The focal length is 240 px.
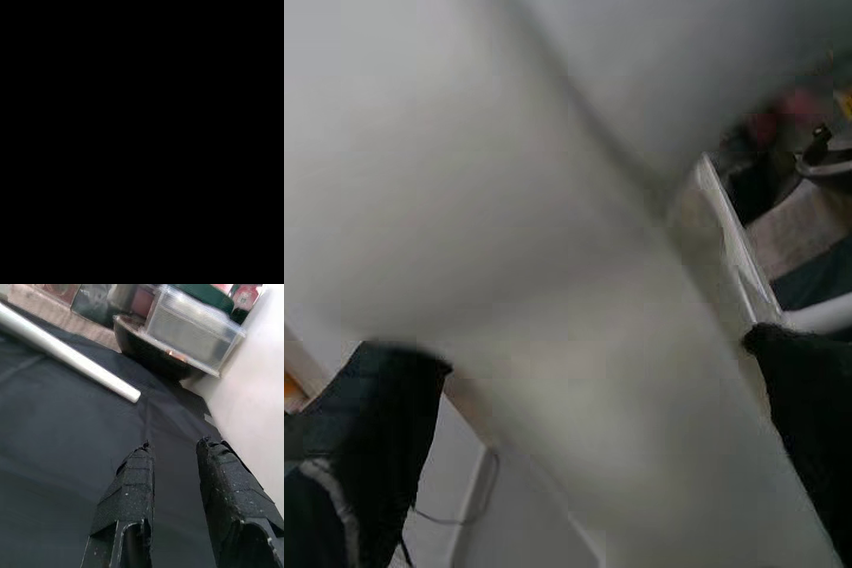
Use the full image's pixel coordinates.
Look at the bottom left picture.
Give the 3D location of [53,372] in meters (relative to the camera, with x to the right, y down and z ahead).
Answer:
(-0.146, -0.088, 0.404)

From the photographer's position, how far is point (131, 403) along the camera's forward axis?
0.45m

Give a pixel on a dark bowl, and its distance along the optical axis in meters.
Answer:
(148, 348), 0.632 meters

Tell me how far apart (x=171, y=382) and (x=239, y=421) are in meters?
0.26

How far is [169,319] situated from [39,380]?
391mm

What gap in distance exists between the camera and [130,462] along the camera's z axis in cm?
8.4

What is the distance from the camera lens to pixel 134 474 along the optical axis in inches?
3.01

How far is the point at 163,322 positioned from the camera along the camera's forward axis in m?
0.62

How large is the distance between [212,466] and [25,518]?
0.548 feet

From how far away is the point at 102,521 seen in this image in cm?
6.5

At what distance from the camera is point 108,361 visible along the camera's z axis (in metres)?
0.58

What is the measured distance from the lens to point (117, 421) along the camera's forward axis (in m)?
0.37

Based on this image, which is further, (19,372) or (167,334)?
(167,334)

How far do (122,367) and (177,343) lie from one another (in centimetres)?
17.0

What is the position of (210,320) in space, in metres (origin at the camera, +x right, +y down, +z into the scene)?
(0.175, -0.269, 0.599)

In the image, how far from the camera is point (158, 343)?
2.057 ft

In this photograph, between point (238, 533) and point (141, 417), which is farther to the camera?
point (141, 417)
